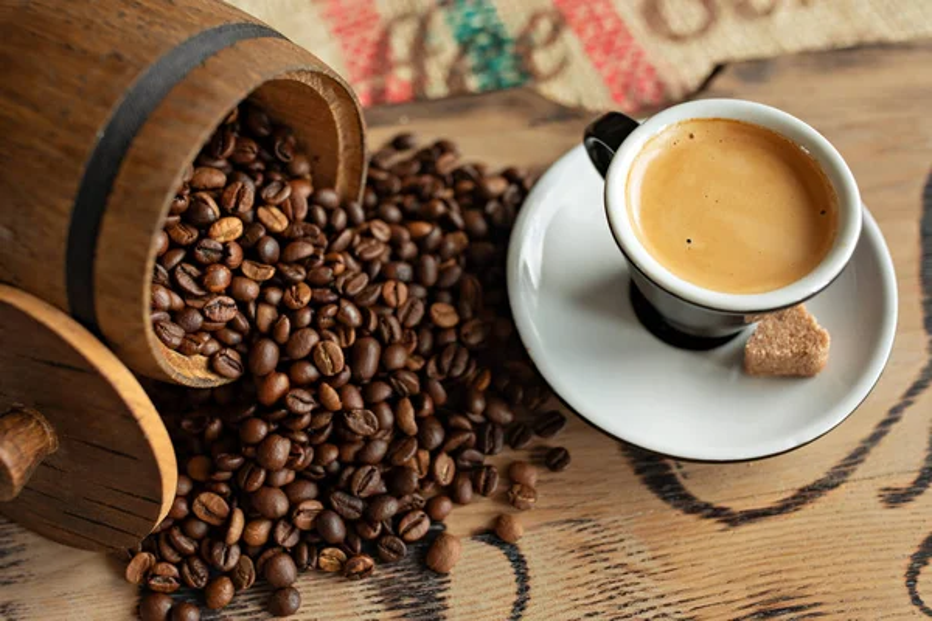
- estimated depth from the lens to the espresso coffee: 40 centimetres
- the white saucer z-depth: 43 centimetres
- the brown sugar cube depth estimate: 42 centimetres
